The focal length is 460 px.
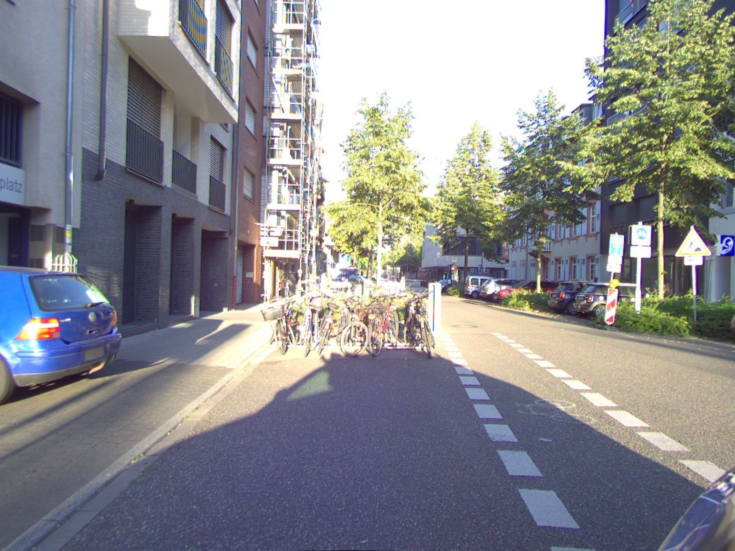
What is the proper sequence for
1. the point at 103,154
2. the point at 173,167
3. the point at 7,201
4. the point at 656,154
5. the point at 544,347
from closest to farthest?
1. the point at 7,201
2. the point at 103,154
3. the point at 544,347
4. the point at 173,167
5. the point at 656,154

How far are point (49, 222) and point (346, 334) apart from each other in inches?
211

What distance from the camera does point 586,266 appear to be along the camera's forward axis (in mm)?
31364

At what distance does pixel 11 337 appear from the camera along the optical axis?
4.50m

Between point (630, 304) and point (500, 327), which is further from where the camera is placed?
point (630, 304)

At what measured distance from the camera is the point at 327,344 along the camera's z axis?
9.55m

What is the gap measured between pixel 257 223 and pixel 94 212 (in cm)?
1262

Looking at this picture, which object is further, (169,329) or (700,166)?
(700,166)

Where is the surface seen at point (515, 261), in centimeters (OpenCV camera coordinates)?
(1455, -129, 4565)

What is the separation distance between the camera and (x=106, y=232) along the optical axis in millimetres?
8389

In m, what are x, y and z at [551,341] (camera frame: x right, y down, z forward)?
(4.08, 1.42, 10.34)

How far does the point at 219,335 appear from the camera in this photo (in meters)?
10.1

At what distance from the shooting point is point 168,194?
11.1m

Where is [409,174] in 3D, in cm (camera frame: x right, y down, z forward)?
(118, -282, 1321)

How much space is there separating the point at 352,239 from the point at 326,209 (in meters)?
1.24

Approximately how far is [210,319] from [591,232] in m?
26.6

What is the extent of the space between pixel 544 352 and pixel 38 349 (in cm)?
796

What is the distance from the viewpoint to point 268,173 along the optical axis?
21.3 meters

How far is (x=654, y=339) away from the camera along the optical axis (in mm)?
11200

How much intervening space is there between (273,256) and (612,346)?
61.2ft

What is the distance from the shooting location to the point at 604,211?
29353 mm

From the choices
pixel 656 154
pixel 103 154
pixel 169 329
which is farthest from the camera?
pixel 656 154
